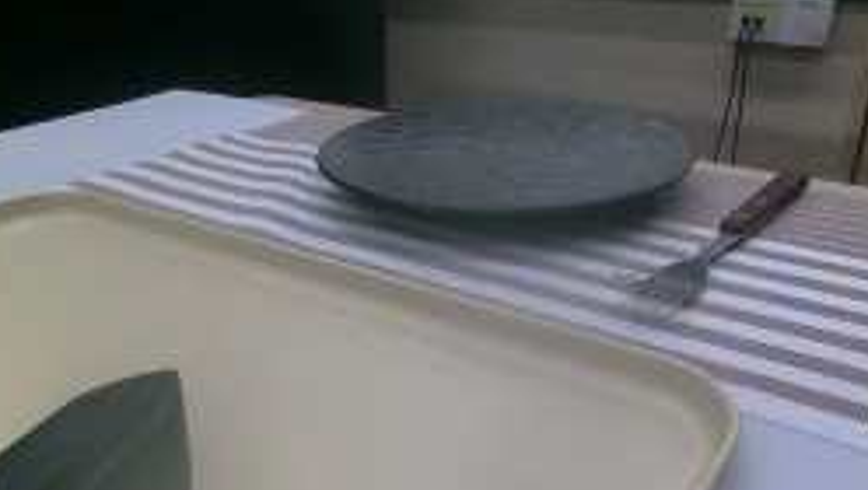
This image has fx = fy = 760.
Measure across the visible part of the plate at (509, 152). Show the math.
Physical size ≈ 20.3 cm
Opposite edges: (316, 157), (694, 157)
Apparent size = 694 - 316 = 378 px
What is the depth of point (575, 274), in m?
0.330
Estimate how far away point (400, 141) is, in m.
0.467
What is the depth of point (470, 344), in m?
0.274
